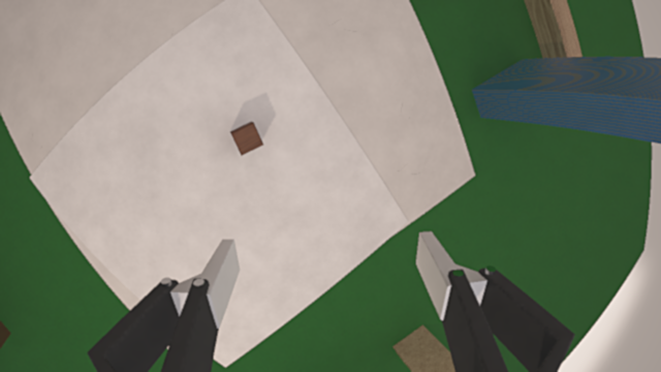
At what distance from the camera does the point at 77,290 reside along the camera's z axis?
1.21m

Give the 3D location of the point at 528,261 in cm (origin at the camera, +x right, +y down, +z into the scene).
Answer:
(155.9, 59.8, 222.3)

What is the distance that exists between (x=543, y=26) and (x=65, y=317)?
3271mm

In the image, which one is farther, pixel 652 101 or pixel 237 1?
pixel 652 101

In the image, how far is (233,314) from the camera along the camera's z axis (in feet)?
1.66

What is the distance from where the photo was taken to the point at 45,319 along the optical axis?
3.801 ft

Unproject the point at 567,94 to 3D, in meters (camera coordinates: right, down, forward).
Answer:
(0.996, -0.384, 1.095)

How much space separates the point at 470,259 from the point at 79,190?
2.08m

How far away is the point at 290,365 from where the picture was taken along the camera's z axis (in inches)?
66.54

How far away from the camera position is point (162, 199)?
0.43 metres

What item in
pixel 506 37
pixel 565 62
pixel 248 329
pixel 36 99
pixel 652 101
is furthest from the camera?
pixel 506 37

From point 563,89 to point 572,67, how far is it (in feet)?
1.06

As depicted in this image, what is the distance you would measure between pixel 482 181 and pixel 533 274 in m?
1.17

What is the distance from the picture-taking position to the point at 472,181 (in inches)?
71.22

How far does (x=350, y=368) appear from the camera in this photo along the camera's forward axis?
1.84 meters

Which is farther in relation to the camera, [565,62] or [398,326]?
[398,326]

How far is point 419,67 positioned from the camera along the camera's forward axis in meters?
0.52
